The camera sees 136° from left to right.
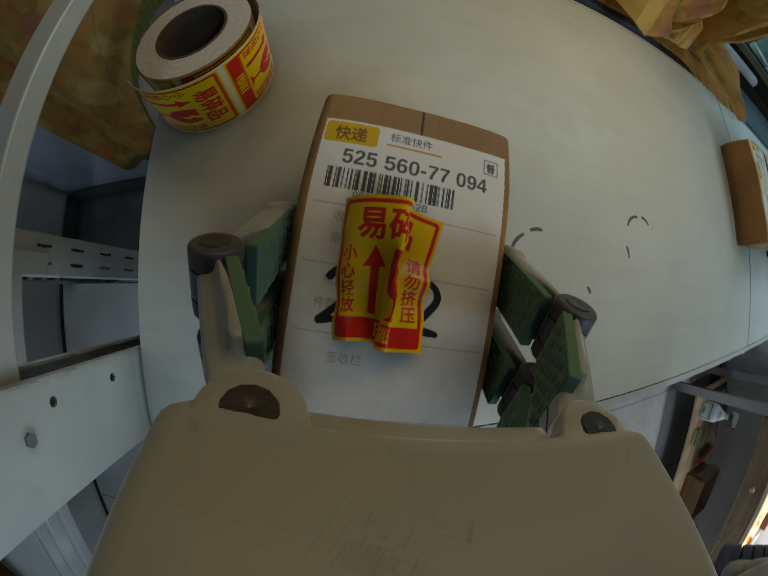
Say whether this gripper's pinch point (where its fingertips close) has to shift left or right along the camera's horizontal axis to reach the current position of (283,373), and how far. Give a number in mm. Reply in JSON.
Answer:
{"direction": "left", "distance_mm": 37}

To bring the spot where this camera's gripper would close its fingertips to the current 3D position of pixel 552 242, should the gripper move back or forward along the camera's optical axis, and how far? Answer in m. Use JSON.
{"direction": "forward", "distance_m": 0.069}

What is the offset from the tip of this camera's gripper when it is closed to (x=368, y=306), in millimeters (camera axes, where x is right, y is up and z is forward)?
(-7, -5, -21)

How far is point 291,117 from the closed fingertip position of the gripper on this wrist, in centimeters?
13.0

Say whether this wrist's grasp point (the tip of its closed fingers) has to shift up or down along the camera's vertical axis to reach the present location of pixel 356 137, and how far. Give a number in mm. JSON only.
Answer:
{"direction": "up", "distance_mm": 56}

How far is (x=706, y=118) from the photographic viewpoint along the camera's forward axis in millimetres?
242

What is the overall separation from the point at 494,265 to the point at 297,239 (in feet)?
0.237

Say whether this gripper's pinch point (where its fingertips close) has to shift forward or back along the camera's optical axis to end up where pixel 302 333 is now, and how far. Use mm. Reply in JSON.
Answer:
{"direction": "back", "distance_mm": 22}

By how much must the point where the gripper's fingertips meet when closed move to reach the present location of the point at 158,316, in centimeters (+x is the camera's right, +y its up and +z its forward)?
(-14.1, -1.7, 3.5)

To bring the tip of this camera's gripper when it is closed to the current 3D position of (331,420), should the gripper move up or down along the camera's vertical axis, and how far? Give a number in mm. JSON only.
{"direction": "down", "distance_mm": 18}

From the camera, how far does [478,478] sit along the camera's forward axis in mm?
32

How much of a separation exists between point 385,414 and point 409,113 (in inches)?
4.48

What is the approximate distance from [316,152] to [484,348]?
0.311 feet

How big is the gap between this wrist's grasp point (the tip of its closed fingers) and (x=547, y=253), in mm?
130

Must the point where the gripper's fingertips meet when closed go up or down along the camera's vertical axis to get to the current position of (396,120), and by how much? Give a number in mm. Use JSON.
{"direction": "up", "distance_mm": 64}

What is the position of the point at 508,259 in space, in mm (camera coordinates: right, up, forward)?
(49, 11, 119)

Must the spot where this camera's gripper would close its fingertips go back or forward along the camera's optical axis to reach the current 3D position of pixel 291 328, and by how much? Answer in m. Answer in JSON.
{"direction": "back", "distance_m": 0.023}

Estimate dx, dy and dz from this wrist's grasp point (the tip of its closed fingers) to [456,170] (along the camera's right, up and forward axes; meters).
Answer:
(0.025, 0.045, -0.015)

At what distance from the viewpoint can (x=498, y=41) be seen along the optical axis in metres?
0.194

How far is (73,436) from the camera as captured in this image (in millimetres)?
90
